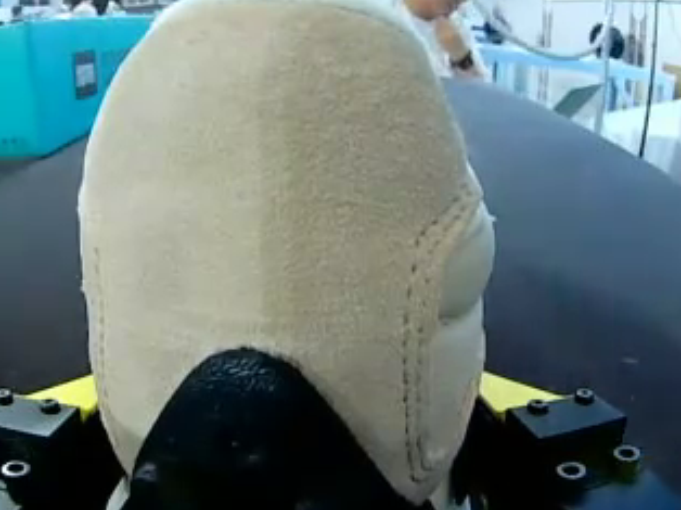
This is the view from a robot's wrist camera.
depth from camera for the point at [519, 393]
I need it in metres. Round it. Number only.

0.10

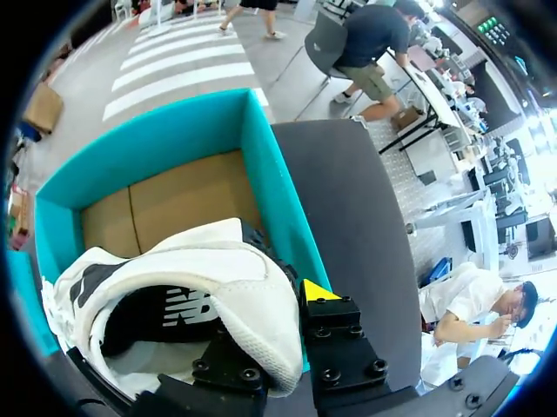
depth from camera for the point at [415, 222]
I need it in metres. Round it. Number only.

1.29

